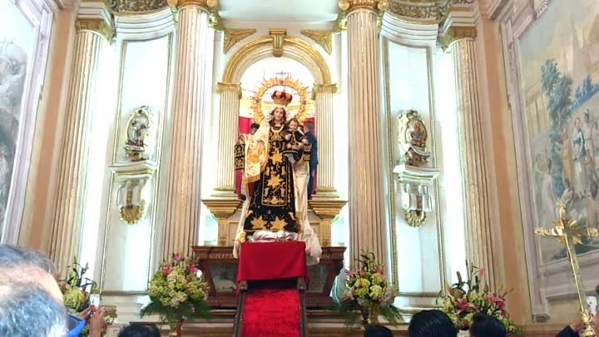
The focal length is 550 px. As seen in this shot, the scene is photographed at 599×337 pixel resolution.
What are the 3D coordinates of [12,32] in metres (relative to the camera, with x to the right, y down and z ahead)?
(-4.07, -1.93, 7.80)

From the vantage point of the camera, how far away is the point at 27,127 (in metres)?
8.27

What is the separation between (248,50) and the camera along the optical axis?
34.9 ft

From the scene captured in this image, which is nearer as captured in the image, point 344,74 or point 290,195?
point 290,195

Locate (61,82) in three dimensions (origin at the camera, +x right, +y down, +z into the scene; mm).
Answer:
(-3943, -1422, 9148)

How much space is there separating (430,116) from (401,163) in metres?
1.24

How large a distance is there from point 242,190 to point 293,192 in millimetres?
957

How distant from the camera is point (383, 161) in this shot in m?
9.20

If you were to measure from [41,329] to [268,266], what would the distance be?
5662 millimetres

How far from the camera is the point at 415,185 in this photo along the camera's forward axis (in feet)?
31.7

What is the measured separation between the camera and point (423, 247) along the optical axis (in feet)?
31.0

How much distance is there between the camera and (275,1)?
10.0 m

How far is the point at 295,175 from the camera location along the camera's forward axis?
26.1ft

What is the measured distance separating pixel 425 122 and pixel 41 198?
6.65 m

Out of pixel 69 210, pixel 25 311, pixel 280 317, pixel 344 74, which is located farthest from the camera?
pixel 344 74

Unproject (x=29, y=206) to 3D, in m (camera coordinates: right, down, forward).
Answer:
(-4.13, 0.59, 8.44)

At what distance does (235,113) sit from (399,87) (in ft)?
10.1

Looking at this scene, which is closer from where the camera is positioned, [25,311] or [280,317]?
[25,311]

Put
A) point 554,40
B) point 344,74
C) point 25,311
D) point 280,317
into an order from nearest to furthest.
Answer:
point 25,311 < point 280,317 < point 554,40 < point 344,74

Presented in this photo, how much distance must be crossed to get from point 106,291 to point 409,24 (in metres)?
7.18

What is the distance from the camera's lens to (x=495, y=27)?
9414mm

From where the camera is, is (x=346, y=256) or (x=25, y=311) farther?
(x=346, y=256)

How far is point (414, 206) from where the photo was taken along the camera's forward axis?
9.48 m
